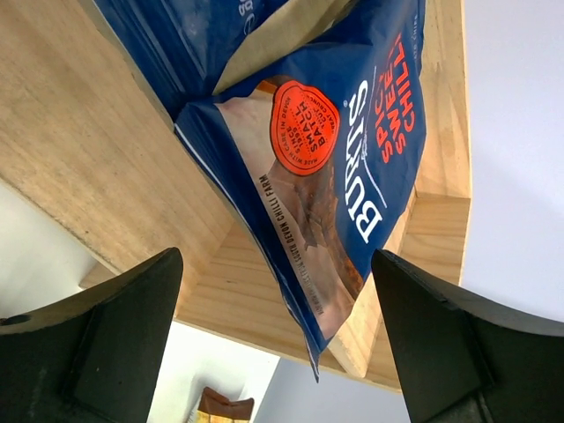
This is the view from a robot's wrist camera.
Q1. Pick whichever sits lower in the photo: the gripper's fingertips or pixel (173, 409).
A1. Pixel (173, 409)

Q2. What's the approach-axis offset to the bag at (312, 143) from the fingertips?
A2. ~1.6 cm

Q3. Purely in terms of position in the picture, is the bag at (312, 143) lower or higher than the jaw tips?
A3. Higher

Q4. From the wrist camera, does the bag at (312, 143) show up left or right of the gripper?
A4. Right

